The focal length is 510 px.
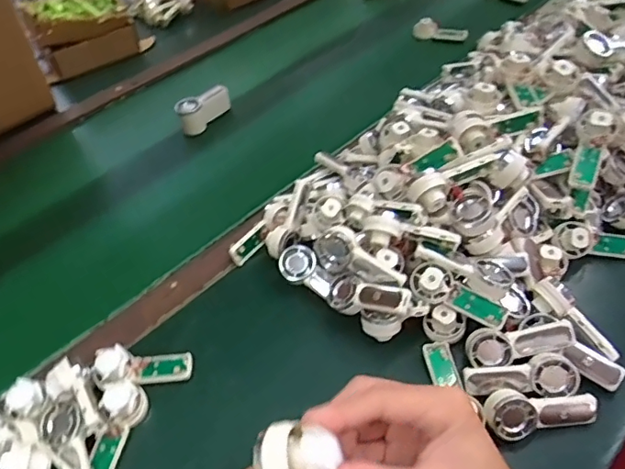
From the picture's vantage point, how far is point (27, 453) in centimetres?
39.0

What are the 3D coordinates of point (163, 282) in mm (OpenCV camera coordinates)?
(-173, 55, 585)

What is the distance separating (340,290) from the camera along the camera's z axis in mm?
514

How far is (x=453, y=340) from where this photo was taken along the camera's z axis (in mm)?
496

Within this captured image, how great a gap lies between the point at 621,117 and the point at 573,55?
0.157 metres

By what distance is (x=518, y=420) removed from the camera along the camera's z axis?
0.435 m

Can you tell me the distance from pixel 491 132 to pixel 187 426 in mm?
428

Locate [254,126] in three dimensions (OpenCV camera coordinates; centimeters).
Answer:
(-13.0, -24.1, 114.4)

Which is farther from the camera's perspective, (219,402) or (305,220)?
(305,220)

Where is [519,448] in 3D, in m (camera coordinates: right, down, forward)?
(0.172, 0.179, 0.432)

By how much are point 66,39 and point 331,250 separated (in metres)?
0.701

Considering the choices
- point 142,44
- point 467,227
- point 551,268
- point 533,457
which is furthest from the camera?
point 142,44

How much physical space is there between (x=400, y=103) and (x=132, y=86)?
23.79 inches

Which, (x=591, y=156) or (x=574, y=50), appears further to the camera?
(x=574, y=50)

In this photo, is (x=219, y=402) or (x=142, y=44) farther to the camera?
(x=142, y=44)

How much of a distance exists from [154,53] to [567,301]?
2.980 ft

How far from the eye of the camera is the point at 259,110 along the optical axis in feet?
3.710

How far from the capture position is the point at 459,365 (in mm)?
493

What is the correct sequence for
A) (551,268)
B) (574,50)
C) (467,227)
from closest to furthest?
(467,227) < (551,268) < (574,50)

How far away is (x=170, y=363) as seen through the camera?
497 millimetres

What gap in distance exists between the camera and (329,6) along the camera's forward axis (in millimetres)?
1105

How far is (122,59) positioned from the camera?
3.244 ft

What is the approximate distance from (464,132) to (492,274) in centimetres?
15.2
